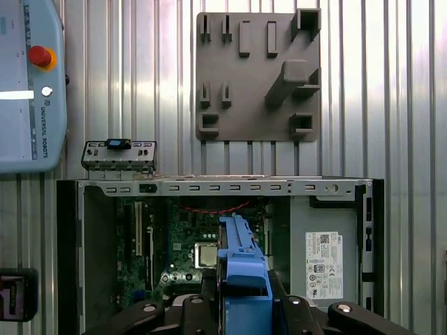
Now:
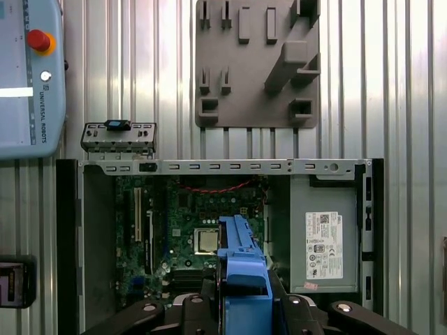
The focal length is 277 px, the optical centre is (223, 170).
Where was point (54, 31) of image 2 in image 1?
[55, 46]
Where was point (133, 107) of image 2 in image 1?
[134, 119]
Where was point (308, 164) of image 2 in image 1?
[308, 185]
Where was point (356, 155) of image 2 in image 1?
[357, 169]
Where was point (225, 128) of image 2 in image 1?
[226, 142]
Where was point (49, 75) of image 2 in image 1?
[51, 90]
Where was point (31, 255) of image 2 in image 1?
[32, 268]
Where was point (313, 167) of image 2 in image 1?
[313, 188]
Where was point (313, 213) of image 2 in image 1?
[313, 233]
